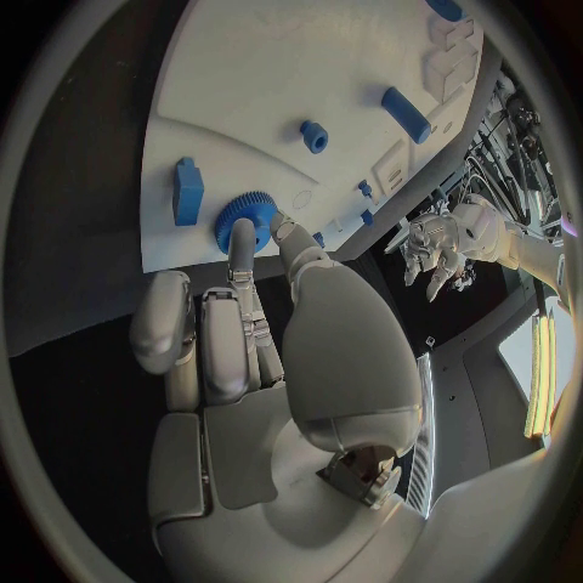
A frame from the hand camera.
For this image, determine the depth of the point at x=269, y=204.
=> 4.8 in
What's the spatial distance between the point at x=163, y=163 and the point at x=182, y=145?
=> 0.5 in
Please estimate how far the point at x=277, y=163 lies from the point at x=345, y=132.
=> 2.1 in
Find the depth of the point at x=163, y=163.
=> 2.5 in
Work out how much farther the point at x=424, y=337 lies from the camera than the point at x=182, y=145 does.
=> 86.4 in
Is the point at x=277, y=163 less than 7.8 in out from the lens? Yes or no?
=> yes
Looking at this photo, what's the depth of the point at x=224, y=174?
=> 3.6 in
From where this photo was taken, how far away is the point at x=345, y=132?
=> 3.6 in
